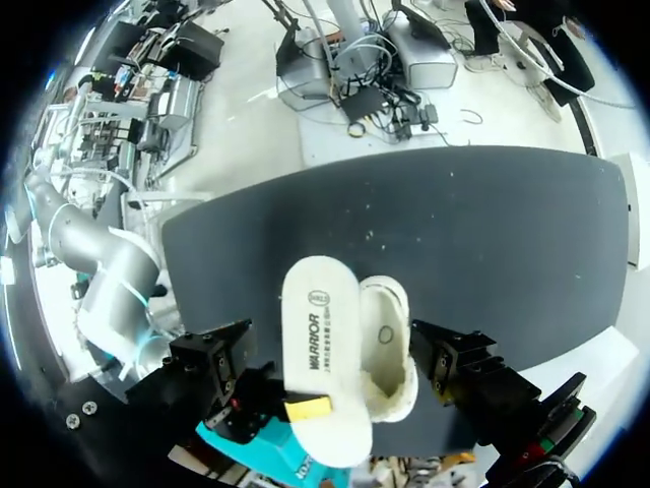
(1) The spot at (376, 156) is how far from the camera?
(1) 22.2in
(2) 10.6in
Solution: (2) 10.6in
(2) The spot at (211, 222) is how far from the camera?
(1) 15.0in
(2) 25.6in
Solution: (1) 15.0in
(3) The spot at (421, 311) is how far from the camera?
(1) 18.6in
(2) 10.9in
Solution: (2) 10.9in
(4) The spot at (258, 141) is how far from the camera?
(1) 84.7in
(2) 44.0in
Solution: (2) 44.0in
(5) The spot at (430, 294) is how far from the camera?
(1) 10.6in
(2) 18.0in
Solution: (1) 10.6in
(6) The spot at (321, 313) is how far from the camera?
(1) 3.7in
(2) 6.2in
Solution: (2) 6.2in
